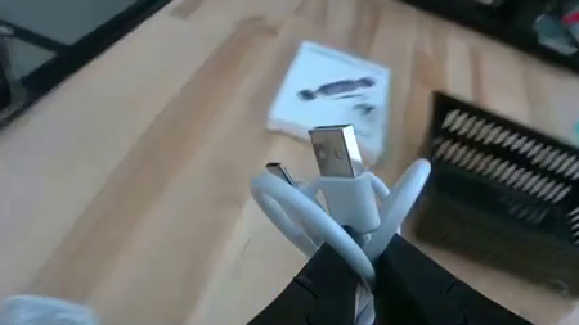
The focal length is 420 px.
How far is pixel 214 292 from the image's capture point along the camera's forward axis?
0.212 metres

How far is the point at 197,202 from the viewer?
24.8cm

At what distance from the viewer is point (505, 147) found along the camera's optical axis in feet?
0.990

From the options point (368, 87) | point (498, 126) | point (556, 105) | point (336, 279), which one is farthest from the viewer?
point (556, 105)

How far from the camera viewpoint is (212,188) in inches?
10.14

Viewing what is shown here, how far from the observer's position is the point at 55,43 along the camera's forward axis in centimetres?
31.1

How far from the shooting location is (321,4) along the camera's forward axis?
1.565ft

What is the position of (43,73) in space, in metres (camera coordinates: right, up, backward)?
(-0.158, 0.057, -0.288)

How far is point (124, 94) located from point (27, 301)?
6.75 inches

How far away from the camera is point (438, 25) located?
1.730 ft

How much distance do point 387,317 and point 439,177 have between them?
247 millimetres

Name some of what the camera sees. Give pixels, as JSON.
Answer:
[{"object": "white coiled USB cable", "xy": [340, 201]}]

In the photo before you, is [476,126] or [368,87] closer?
[476,126]

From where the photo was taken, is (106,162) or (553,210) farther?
(553,210)

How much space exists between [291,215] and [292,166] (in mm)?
192

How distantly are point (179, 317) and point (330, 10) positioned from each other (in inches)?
14.79

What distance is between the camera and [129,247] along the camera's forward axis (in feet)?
0.721

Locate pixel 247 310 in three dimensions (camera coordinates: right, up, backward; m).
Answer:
(-0.020, -0.074, -0.209)
